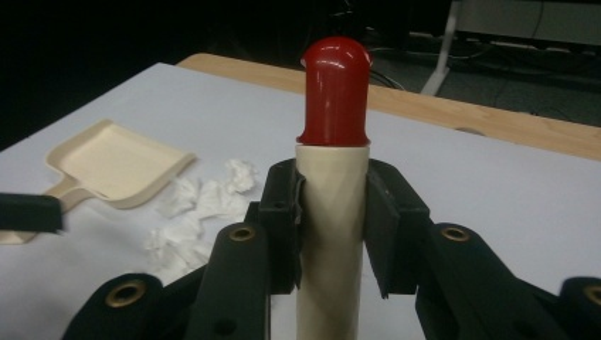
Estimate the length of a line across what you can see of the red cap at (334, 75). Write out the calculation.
Physical size ≈ 3.0 cm
Edges: (333, 145), (336, 37)
Size in the image = √((336 - 333)² + (145 - 37)²) = 108 px
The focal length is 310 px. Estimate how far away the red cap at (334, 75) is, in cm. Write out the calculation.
Distance = focal length × physical size / size in the image = 310 × 3.0 / 108 = 8.6 cm
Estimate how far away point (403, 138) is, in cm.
37.1
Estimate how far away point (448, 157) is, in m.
0.34
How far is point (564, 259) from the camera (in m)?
0.25
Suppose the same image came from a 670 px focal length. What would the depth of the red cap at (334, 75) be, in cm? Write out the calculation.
Distance = focal length × physical size / size in the image = 670 × 3.0 / 108 = 18.6 cm
